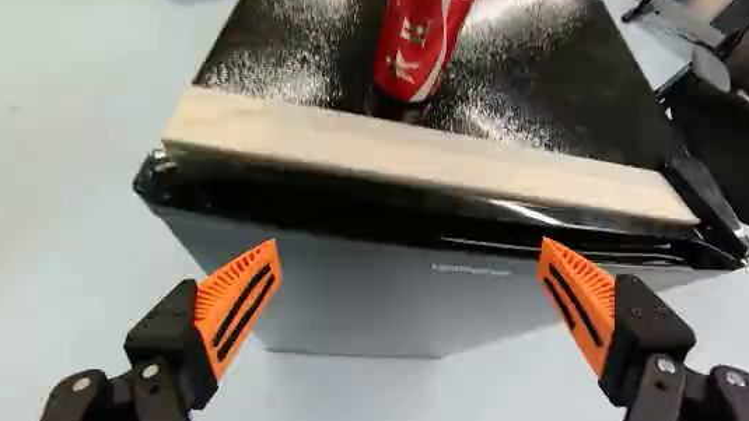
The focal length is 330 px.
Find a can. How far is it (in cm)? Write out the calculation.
Pixel: (424, 31)
Endpoints: (385, 10), (460, 32)
Apparent size = √((460 - 385)² + (32 - 10)²) = 78 px
True size ≈ 5.6 cm
Distance from the camera = focal length × true size / apparent size = 330 × 5.6 / 78 = 23.7 cm
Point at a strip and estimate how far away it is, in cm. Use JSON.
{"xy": [410, 155], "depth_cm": 24.8}
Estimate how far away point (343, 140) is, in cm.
24.0
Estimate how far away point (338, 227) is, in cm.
22.7
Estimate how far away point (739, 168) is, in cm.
100.8
